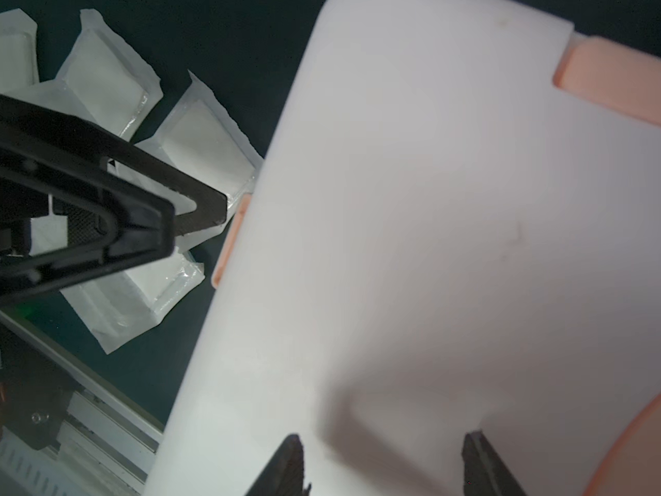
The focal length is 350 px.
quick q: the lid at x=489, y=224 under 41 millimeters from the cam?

no

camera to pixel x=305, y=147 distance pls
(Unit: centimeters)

11.6 centimeters

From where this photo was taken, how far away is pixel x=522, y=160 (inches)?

3.6 inches

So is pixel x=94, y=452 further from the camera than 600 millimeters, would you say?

no

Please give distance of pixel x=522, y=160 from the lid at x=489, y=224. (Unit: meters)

0.019 meters

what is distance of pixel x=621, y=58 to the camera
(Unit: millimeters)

84 millimeters

